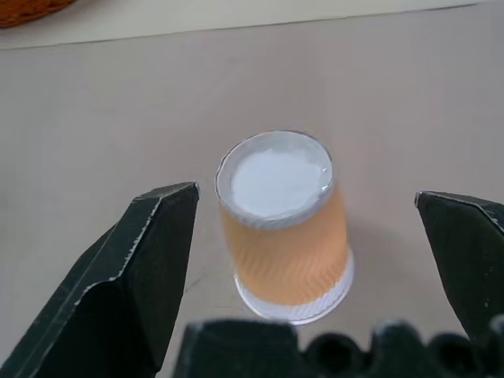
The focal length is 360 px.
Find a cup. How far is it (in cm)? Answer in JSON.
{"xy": [283, 217], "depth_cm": 14.9}
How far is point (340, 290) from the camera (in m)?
0.195
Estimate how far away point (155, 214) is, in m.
0.070
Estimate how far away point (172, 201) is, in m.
0.079
